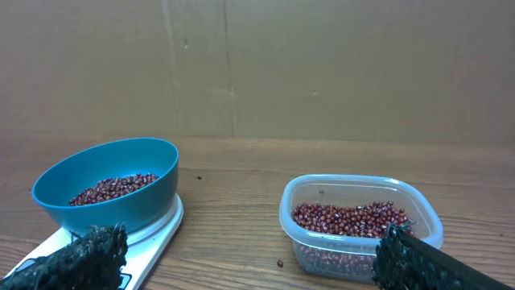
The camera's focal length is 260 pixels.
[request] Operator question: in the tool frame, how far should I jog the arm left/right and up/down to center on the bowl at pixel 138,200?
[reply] left by 0.13 meters and down by 0.10 meters
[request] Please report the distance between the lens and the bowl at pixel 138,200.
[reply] 0.28 meters
